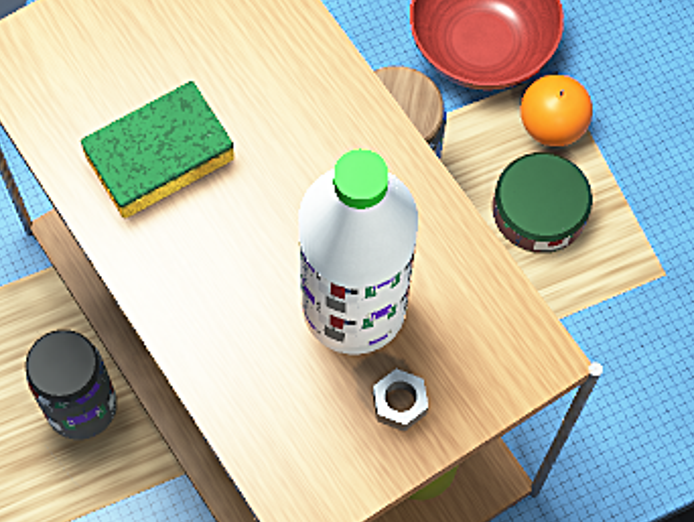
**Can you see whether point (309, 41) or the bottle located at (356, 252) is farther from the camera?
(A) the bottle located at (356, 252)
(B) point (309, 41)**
B

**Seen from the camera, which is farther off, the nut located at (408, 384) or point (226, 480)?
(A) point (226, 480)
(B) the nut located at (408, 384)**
A

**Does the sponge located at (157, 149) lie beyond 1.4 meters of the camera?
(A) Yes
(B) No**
B

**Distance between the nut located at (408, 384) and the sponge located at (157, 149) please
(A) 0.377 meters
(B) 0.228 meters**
B

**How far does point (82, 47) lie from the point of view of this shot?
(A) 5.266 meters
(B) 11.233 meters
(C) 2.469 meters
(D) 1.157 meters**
D

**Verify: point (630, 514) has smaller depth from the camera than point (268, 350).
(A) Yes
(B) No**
B

